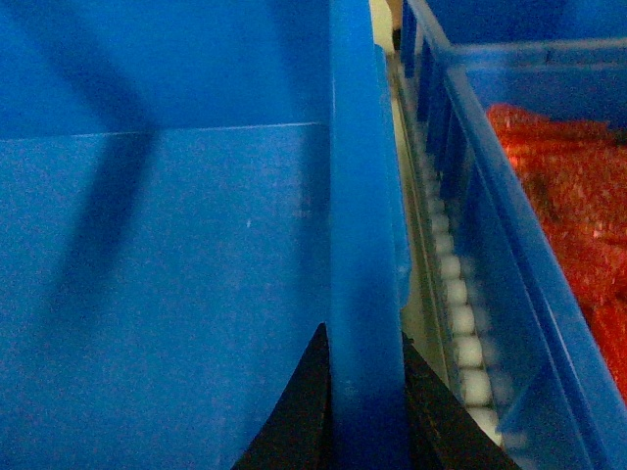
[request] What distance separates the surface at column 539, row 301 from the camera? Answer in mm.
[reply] 200 mm.
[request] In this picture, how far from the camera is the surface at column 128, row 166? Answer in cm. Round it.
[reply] 32 cm.
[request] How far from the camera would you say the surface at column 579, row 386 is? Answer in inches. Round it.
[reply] 7 in.
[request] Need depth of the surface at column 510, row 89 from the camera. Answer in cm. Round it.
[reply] 42 cm.
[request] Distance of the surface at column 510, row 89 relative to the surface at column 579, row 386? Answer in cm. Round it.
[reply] 35 cm.
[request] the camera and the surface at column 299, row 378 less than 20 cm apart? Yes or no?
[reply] Yes.
